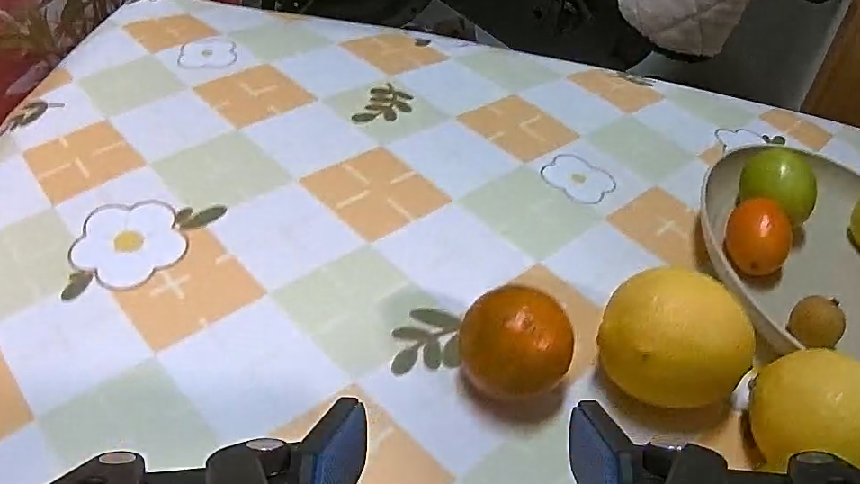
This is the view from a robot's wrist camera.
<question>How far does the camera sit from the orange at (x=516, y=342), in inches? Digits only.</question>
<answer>9.3</answer>
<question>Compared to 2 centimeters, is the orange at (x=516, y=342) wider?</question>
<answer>yes</answer>
